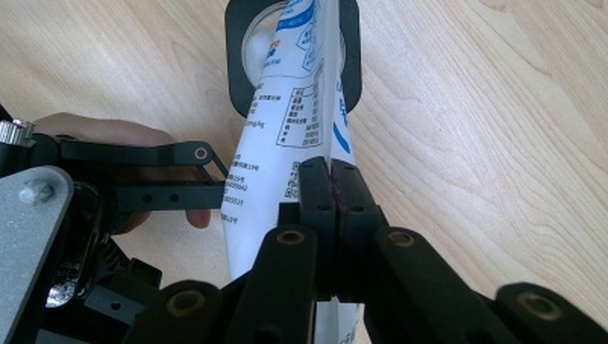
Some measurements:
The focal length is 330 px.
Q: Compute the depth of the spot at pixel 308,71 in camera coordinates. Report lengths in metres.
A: 0.149 m
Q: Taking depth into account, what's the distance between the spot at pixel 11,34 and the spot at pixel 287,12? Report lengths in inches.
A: 9.3 in
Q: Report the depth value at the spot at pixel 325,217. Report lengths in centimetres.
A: 8.0 cm
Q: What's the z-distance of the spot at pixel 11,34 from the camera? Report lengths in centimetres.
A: 25.2 cm
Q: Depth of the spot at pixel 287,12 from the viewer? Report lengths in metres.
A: 0.169 m
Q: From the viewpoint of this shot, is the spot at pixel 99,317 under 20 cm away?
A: Yes
